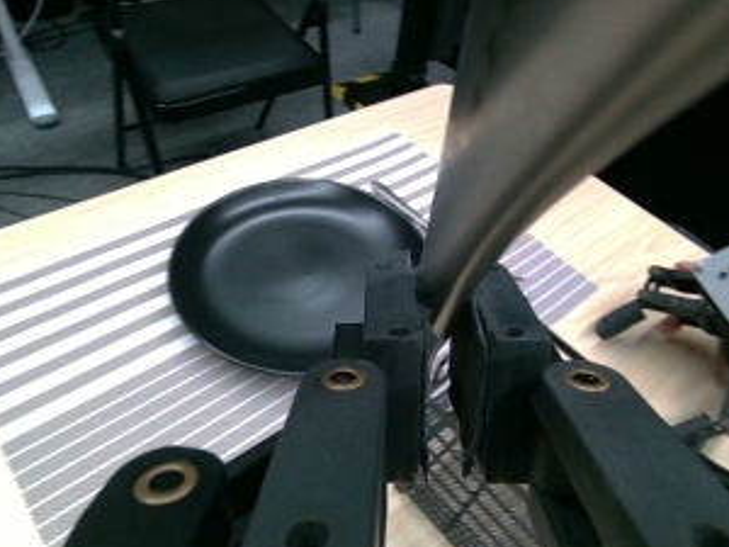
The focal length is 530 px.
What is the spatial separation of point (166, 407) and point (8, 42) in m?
1.856

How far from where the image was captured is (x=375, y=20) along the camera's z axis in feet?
7.315

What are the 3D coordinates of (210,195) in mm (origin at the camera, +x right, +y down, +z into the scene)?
(-147, -74, 508)

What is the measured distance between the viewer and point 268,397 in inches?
14.67

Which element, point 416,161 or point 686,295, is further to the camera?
point 416,161

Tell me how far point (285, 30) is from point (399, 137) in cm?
75.2

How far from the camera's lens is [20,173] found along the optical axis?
4.651 feet

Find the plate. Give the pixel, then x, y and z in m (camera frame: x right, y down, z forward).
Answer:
(287,266), at (-0.064, -0.006, 0.446)

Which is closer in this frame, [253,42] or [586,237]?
[586,237]

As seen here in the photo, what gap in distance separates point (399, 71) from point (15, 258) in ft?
4.805

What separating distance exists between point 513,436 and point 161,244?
1.417ft

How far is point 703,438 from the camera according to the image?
349mm

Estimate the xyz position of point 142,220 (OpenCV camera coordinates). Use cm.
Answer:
(-19.9, -4.8, 47.8)

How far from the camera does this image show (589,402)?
0.215 ft

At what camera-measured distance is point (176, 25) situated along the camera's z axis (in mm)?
1163

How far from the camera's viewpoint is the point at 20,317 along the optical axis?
0.400 metres

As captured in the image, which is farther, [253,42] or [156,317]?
[253,42]

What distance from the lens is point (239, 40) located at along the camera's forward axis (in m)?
1.148

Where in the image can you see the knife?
[552, 100]
